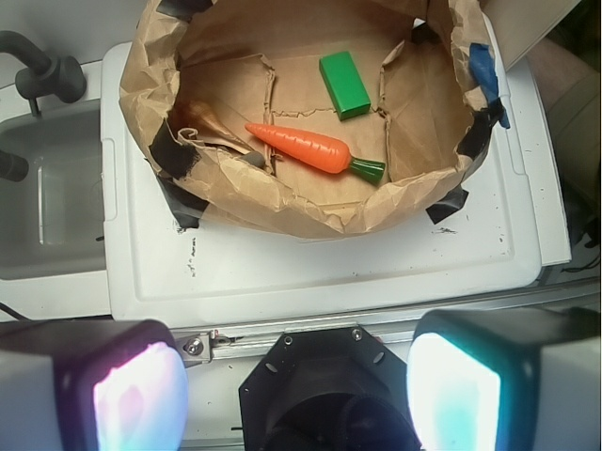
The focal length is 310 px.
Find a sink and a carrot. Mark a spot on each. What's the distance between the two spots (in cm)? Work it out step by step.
Sink: at (47, 207), depth: about 32.8 cm
Carrot: at (310, 149), depth: about 27.2 cm
Gap across the image: about 29.0 cm
Depth gap = 32.8 - 27.2 = 5.6 cm
Total distance = sqrt(gap across the image^2 + depth gap^2) = sqrt(29.0^2 + 5.6^2) = 29.5 cm
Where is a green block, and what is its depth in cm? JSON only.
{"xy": [342, 84], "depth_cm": 28.6}
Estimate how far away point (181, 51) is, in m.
0.283
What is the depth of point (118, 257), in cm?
29.7
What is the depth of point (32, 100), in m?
0.327
